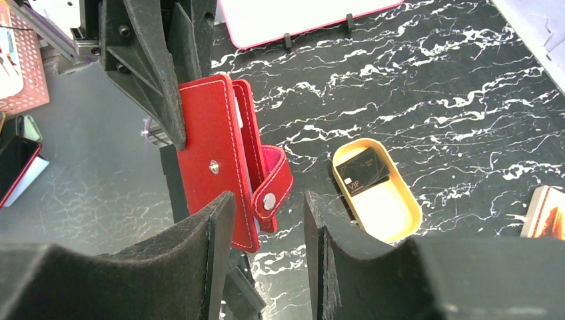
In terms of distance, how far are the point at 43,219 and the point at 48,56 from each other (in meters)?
0.440

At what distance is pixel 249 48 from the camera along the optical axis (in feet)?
2.273

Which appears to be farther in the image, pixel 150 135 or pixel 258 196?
pixel 150 135

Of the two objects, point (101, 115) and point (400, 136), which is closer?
point (400, 136)

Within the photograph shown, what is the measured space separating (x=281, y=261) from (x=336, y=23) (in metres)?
0.559

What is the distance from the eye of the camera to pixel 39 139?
2.137 feet

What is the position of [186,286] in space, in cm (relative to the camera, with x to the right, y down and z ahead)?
(-2.4, 3.0, 7.1)

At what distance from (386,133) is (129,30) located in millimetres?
509

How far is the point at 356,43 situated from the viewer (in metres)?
0.672

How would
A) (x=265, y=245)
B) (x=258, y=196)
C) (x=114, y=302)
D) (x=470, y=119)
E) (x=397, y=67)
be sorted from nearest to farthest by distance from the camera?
(x=114, y=302), (x=258, y=196), (x=265, y=245), (x=470, y=119), (x=397, y=67)

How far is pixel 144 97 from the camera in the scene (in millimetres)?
202

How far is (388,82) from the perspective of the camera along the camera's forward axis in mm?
628

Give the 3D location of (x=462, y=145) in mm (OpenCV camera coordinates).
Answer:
(352, -36, 564)

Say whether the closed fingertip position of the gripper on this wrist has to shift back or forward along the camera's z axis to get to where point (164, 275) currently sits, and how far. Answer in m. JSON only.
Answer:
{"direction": "back", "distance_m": 0.092}

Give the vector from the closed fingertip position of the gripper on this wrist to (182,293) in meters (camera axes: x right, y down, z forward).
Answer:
(-0.016, 0.014, -0.081)

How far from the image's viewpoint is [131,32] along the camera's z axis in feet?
0.598

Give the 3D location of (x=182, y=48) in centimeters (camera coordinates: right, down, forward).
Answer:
(-6.5, -7.5, 18.7)

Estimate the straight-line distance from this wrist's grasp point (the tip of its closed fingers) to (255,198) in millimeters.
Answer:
19

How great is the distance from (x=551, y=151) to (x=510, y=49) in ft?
0.800

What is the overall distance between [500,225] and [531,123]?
0.227 m

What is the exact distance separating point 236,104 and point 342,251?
4.55 inches

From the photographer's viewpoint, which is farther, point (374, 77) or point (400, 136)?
point (374, 77)

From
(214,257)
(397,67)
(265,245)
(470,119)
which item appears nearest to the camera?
(214,257)

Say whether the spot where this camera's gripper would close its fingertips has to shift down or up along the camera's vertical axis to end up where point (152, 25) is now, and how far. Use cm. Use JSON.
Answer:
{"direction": "up", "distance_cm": 9.6}

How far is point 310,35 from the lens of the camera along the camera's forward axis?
691 millimetres

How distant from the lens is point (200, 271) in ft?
0.274

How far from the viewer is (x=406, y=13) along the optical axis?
0.692 metres
